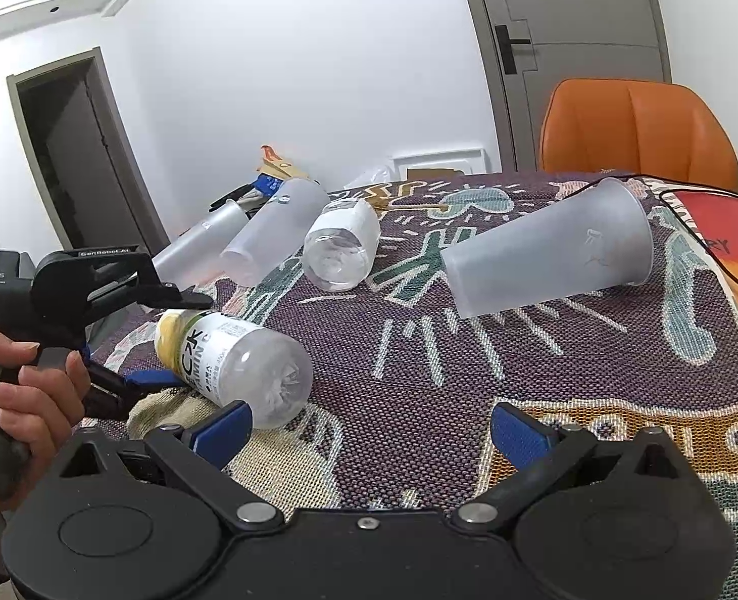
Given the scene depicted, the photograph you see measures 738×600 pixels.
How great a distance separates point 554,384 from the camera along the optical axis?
0.658ft

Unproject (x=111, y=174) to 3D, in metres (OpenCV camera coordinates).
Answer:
(-1.955, -0.973, 2.264)

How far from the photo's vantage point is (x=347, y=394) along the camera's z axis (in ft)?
0.801

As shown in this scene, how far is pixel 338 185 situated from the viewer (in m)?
2.054

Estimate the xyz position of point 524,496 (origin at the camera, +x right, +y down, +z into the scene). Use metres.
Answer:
(0.029, 0.036, 0.059)

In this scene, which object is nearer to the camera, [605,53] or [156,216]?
[605,53]

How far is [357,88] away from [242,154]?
2.871 ft

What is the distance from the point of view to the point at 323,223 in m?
0.357

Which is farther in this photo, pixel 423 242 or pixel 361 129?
pixel 361 129

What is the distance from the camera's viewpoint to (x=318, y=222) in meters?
0.366

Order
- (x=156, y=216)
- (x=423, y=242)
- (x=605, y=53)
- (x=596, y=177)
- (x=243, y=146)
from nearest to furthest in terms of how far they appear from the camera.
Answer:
(x=423, y=242) < (x=596, y=177) < (x=605, y=53) < (x=243, y=146) < (x=156, y=216)

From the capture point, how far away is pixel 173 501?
5.3 cm

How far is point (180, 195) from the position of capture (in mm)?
2494

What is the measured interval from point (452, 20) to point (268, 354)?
5.821 ft

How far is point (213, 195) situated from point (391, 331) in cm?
250.0

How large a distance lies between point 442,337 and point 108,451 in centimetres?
23.2

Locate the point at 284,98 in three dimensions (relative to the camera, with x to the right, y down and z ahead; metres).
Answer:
(-0.467, -1.123, 1.848)

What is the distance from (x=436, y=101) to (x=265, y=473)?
1792 mm

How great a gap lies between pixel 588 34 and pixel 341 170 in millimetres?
1479

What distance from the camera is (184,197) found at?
8.190 ft

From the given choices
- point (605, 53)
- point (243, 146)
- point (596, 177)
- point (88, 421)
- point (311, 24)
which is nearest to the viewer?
point (88, 421)

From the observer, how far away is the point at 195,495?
0.059 m

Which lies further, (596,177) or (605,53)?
(605,53)
